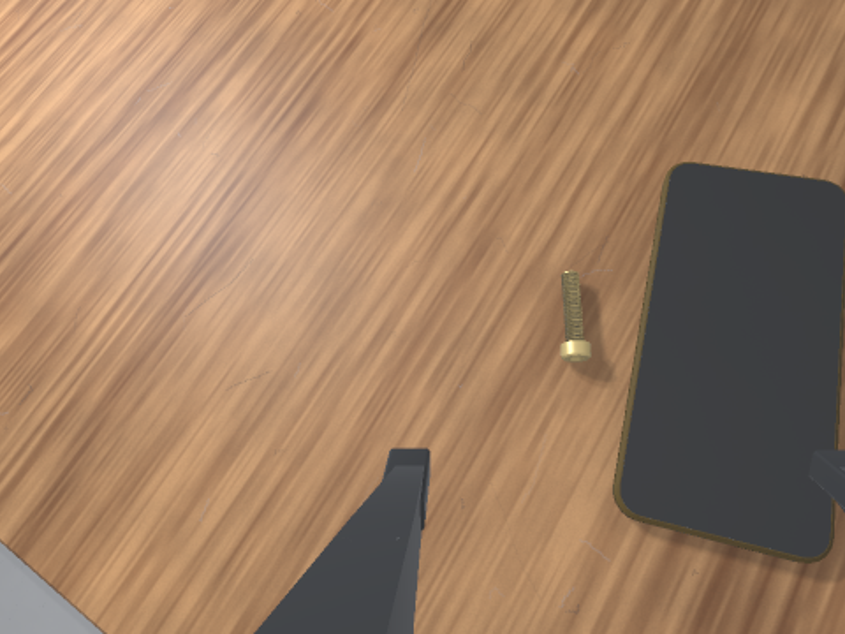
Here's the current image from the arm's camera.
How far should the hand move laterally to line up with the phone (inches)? 2.9in right
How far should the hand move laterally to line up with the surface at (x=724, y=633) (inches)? 2.2in right
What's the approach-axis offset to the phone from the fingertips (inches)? Approximately 3.8in
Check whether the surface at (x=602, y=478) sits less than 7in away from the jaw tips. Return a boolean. True
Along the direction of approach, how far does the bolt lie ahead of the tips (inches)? Approximately 4.4in
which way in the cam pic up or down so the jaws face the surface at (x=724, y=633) Down
